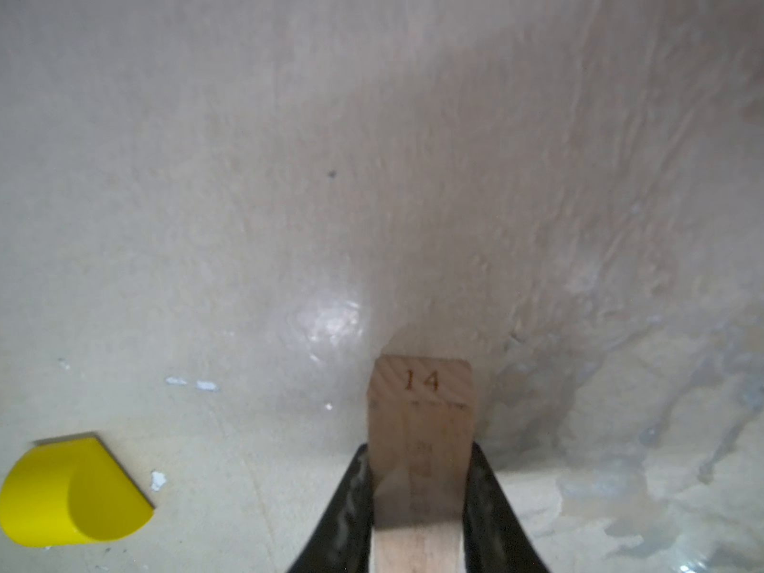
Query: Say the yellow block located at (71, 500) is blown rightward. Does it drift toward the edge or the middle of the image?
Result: the middle
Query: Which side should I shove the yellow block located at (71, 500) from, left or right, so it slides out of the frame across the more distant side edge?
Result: left
